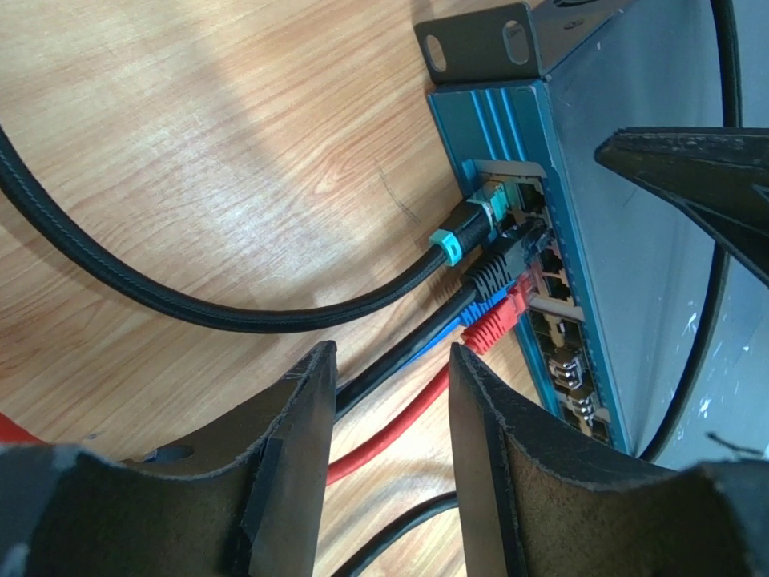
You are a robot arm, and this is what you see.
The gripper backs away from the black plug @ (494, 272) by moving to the left.
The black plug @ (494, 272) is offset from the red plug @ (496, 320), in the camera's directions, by 0.5 cm to the left, 1.7 cm up and 2.2 cm back.
